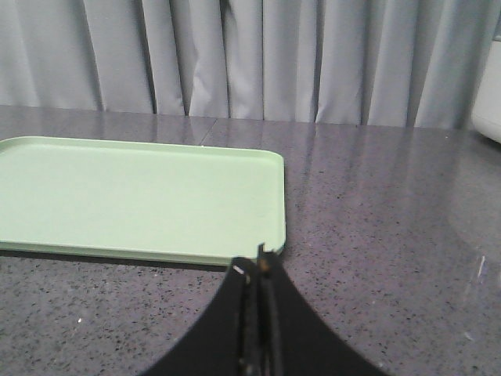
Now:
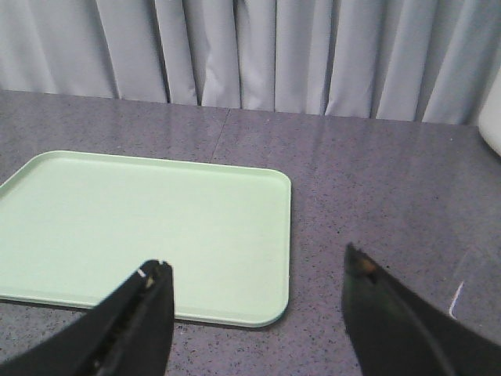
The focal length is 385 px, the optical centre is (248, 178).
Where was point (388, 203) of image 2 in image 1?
[389, 178]
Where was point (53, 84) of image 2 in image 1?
[36, 97]
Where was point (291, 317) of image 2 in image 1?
[290, 262]
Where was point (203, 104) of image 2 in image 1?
[191, 114]
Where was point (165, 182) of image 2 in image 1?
[146, 160]
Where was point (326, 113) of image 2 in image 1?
[317, 121]
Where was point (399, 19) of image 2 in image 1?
[383, 21]
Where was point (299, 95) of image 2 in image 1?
[288, 103]
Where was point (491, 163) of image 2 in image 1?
[491, 153]
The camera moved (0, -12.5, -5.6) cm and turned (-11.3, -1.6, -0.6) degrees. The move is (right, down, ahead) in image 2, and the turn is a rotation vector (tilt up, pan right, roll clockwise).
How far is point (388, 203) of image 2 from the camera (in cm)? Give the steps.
Same point in image 1: (389, 178)
Lens distortion: small
Without the rotation = (389, 178) rotated by (11.3, 1.6, 0.6) degrees = (405, 102)
Parallax in y = 102 - 203 = -101 px
Pixels from centre = 102 - 178 = -76 px
Depth = (focal length × move down - pixels from centre × move ahead) / parallax = (385 × (-12.5) - (-76) × (-5.6)) / (-101) = (-4812.5 - 425.6) / (-101) = -5238.1 / (-101) = 51.9 cm
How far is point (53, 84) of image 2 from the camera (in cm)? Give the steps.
Same point in image 1: (36, 97)
Lens distortion: small
Without the rotation = (36, 97) rotated by (11.3, 1.6, 0.6) degrees = (38, 13)
Parallax in y = 13 - 84 = -71 px
Pixels from centre = 13 - 178 = -165 px
Depth = (focal length × move down - pixels from centre × move ahead) / parallax = (385 × (-12.5) - (-165) × (-5.6)) / (-71) = (-4812.5 - 924) / (-71) = -5736.5 / (-71) = 80.8 cm
